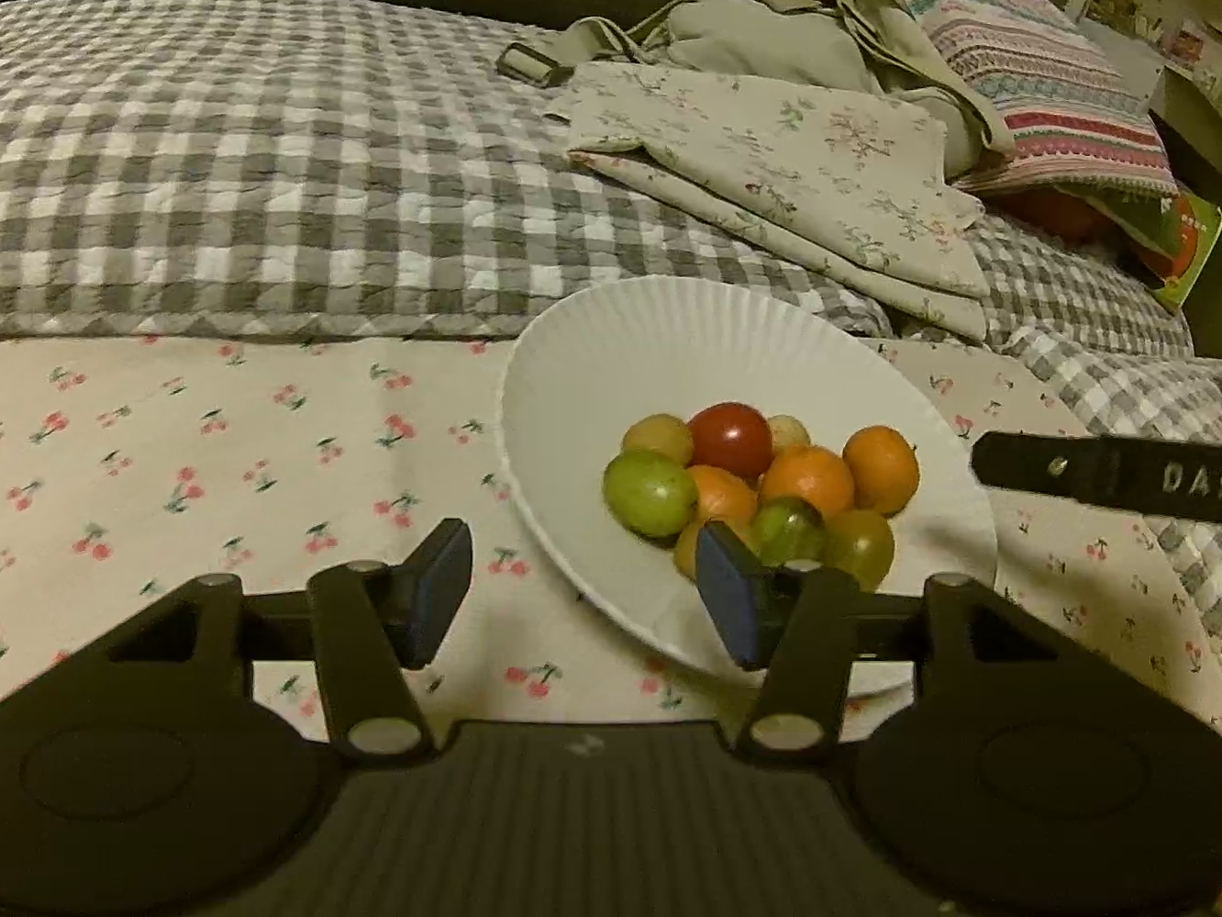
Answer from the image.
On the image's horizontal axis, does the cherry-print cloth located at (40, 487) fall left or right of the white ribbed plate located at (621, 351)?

Left.

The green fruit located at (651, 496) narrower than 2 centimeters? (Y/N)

N.

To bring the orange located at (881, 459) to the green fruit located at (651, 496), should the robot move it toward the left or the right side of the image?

Left.

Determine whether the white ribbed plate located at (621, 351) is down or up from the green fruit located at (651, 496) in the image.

Up.

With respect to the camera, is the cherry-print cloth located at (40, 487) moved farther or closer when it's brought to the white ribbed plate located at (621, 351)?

Farther.

